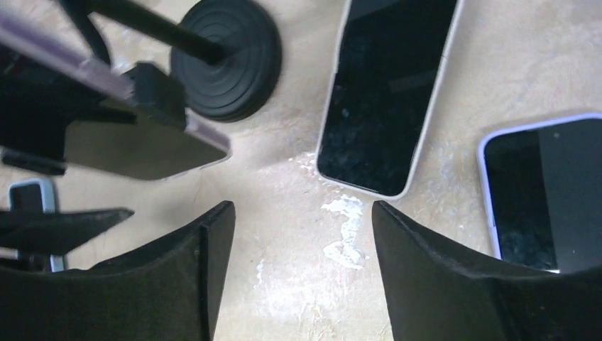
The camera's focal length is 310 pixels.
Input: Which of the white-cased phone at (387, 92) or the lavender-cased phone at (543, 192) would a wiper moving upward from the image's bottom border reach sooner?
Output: the lavender-cased phone
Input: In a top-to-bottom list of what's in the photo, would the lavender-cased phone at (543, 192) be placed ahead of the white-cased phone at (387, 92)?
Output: no
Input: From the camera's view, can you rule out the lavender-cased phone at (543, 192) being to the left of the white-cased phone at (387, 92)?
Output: yes
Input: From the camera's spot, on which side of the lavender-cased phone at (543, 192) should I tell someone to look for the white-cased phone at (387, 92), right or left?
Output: left
